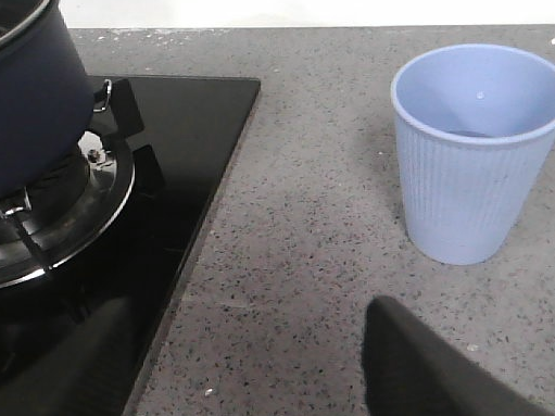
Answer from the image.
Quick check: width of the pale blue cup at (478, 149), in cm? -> Probably around 7.7 centimetres.
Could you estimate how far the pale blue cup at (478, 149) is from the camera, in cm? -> I'd estimate 23.3 centimetres.
